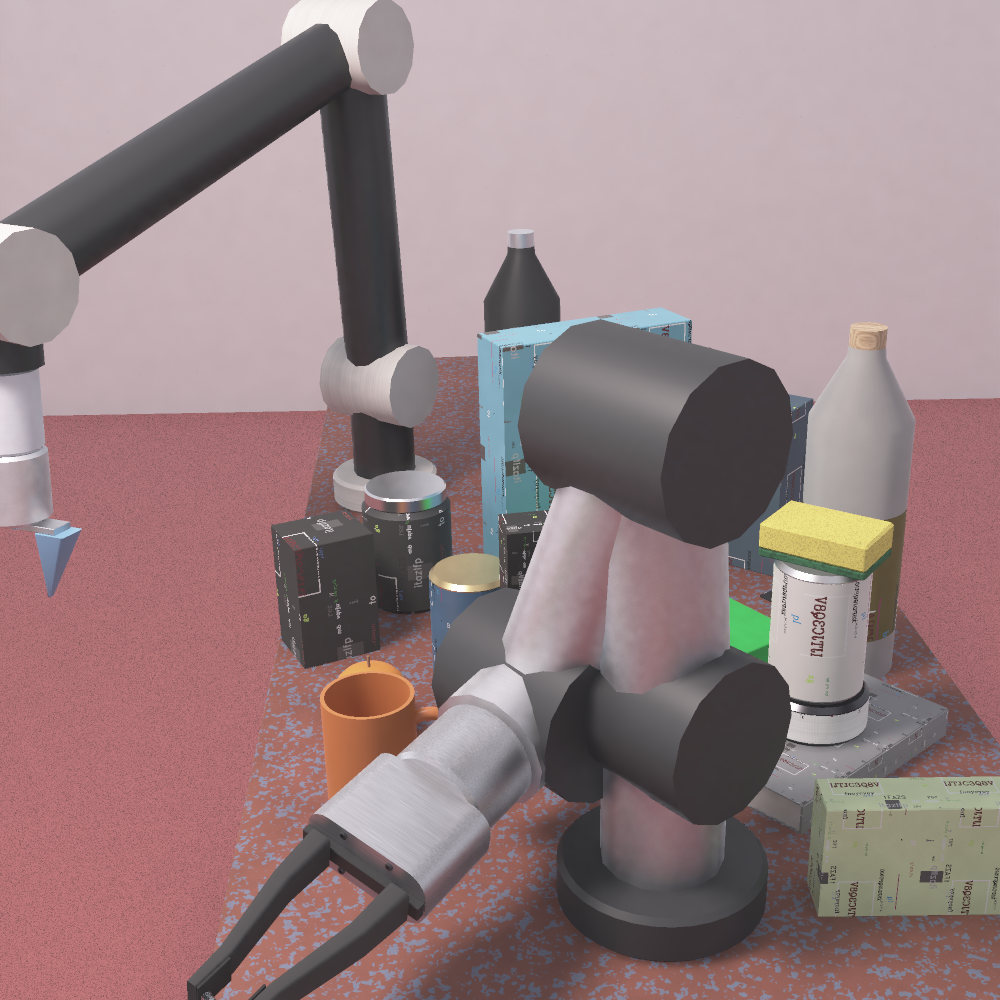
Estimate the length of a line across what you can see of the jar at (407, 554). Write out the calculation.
Actual span: about 14.1 cm
Endpoints: (404, 471), (410, 613)
Span in the image = sqrt((410 - 404)^2 + (613 - 471)^2) = 142 px
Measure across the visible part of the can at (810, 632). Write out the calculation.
Actual span: about 7.2 cm
Endpoints: (770, 629), (866, 638)
Span in the image = sqrt((866 - 770)^2 + (638 - 629)^2) = 96 px
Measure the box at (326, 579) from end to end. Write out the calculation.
Actual span: about 13.6 cm
Endpoints: (320, 515), (334, 661)
Span in the image = sqrt((334 - 320)^2 + (661 - 515)^2) = 147 px
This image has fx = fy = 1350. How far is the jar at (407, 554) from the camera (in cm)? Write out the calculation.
Depth = focal length * actual span / span in the image = 1350 * 14.1 / 142 = 134.0 cm
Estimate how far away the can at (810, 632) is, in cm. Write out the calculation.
Depth = focal length * actual span / span in the image = 1350 * 7.2 / 96 = 101.2 cm
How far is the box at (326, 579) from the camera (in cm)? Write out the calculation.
Depth = focal length * actual span / span in the image = 1350 * 13.6 / 147 = 124.9 cm
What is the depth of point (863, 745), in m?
1.05
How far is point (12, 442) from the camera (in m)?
1.12
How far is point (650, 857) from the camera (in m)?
0.87
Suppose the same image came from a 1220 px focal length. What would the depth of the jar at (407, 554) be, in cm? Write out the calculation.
Depth = focal length * actual span / span in the image = 1220 * 14.1 / 142 = 121.1 cm
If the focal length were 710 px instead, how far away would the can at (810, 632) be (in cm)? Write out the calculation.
Depth = focal length * actual span / span in the image = 710 * 7.2 / 96 = 53.2 cm
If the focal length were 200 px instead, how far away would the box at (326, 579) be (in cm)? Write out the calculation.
Depth = focal length * actual span / span in the image = 200 * 13.6 / 147 = 18.5 cm
